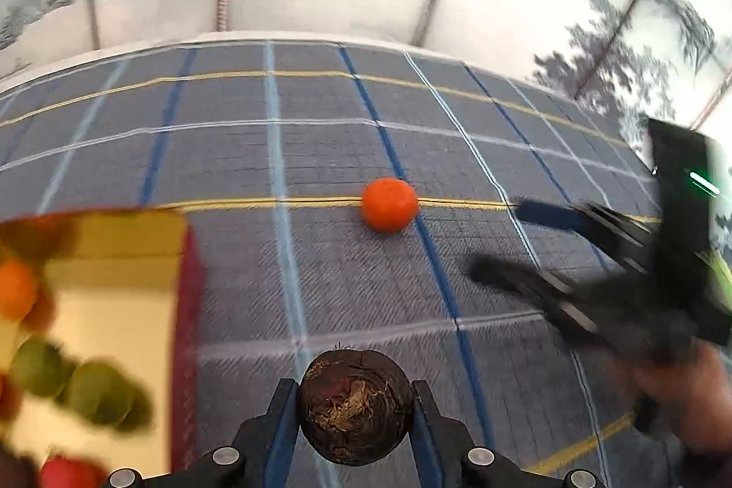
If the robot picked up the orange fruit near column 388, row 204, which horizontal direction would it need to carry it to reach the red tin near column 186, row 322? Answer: Left.
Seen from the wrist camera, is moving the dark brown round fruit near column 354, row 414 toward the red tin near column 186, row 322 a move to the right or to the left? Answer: Left.
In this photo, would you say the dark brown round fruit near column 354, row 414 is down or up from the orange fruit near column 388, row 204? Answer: Down.
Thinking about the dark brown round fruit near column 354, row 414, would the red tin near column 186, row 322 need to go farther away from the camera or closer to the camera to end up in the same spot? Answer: Closer.
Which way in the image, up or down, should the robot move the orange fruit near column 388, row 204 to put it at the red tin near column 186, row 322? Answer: Down.
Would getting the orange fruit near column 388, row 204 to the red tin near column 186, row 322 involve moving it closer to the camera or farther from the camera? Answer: Closer.
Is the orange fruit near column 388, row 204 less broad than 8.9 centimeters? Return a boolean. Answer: True
